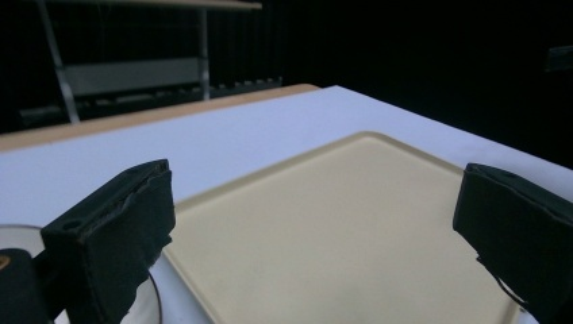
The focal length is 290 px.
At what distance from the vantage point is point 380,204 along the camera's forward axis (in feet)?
1.101

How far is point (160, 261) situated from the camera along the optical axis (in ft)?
0.787

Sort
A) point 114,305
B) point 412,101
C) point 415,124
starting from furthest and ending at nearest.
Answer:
point 412,101, point 415,124, point 114,305

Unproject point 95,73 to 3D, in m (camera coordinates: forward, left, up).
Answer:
(1.588, 1.044, 0.485)

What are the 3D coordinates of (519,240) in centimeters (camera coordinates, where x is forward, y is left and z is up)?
(6.9, -5.5, -1.9)

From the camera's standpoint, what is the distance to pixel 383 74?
1.163 m

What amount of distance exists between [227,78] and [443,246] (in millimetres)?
2472

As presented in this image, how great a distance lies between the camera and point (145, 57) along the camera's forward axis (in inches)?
73.29

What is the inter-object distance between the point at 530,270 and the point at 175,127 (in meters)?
0.456

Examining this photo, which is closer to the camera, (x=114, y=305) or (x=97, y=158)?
(x=114, y=305)

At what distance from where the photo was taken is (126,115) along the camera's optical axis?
1.689 feet

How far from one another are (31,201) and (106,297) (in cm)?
30.7

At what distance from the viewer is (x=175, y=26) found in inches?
76.43

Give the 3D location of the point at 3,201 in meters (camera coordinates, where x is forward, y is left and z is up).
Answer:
(0.279, 0.271, -0.038)

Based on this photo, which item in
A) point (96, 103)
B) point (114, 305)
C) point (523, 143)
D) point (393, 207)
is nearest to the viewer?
point (114, 305)

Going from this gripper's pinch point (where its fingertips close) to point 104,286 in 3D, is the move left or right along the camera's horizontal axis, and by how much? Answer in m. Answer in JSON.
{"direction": "left", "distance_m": 0.047}

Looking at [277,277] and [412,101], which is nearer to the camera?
[277,277]

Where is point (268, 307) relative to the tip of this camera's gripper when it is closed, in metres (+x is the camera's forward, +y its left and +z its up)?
(0.100, 0.023, -0.099)

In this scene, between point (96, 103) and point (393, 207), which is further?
point (96, 103)

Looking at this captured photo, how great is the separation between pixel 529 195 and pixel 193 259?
23.1cm

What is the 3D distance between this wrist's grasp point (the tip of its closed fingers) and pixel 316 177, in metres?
0.259

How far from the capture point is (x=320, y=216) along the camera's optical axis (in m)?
0.307

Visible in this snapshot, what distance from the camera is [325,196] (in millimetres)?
337

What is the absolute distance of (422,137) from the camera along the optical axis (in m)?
0.521

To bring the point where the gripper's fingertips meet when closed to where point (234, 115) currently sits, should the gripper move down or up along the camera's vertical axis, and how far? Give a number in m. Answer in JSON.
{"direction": "up", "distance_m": 0.090}

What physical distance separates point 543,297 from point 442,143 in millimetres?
496

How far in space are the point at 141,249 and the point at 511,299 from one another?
11.18 inches
